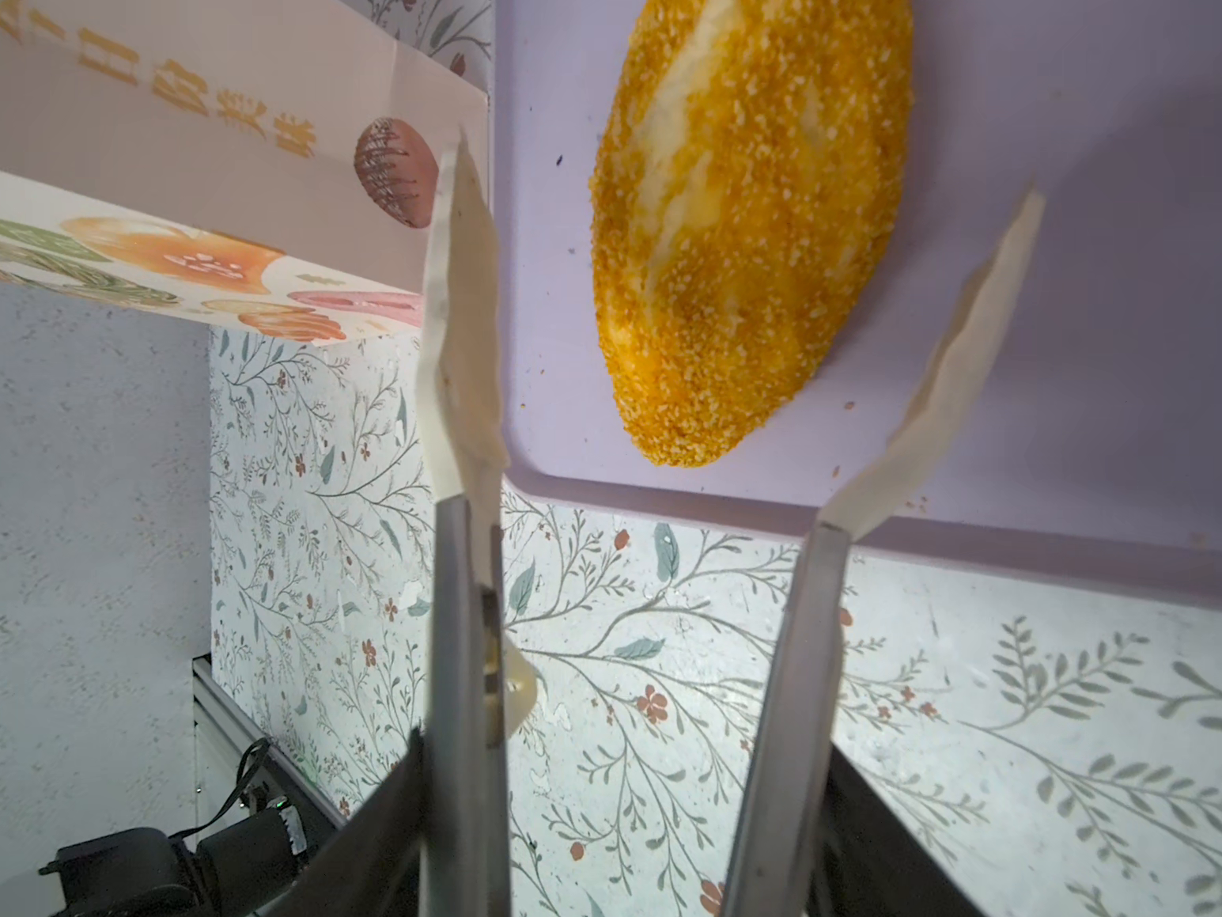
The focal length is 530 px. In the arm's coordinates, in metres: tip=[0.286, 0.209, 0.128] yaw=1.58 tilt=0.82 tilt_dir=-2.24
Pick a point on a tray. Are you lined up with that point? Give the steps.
Tray: pixel (1172, 452)
Going straight down, the gripper lands at: (620, 766)
Gap right in the image ≈ 0.082 m
Gap up in the image ≈ 0.053 m
Image right, in the arm's axes = (cos(yaw), sin(yaw)) = (cos(1.58), sin(1.58)) = (-0.009, 1.000)
Image up, in the arm's axes = (-sin(yaw), cos(yaw)) = (-1.000, -0.009)
Move = gap right × image right + gap up × image up = 0.082 × (-0.009, 1.000) + 0.053 × (-1.000, -0.009) = (-0.054, 0.082) m
Target = tip + move = (0.286, 0.209) + (-0.054, 0.082) = (0.232, 0.291) m
Distance to move = √((-0.054)² + 0.082²) = 0.098 m
Lined up (within 0.02 m)? 0.098 ≥ 0.02, so no
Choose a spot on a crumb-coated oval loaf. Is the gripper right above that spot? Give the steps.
Crumb-coated oval loaf: pixel (745, 186)
Going straight down, the gripper lands at: (620, 766)
Gap right in the image ≈ 0.000 m
Gap up in the image ≈ 0.116 m
Image right, in the arm's axes = (cos(yaw), sin(yaw)) = (cos(1.58), sin(1.58)) = (-0.009, 1.000)
Image up, in the arm's axes = (-sin(yaw), cos(yaw)) = (-1.000, -0.009)
Move = gap right × image right + gap up × image up = 0.000 × (-0.009, 1.000) + 0.116 × (-1.000, -0.009) = (-0.116, -0.001) m
Target = tip + move = (0.286, 0.209) + (-0.116, -0.001) = (0.170, 0.208) m
Distance to move = √((-0.116)² + (-0.001)²) = 0.116 m
Lined up (within 0.02 m)? 0.116 ≥ 0.02, so no
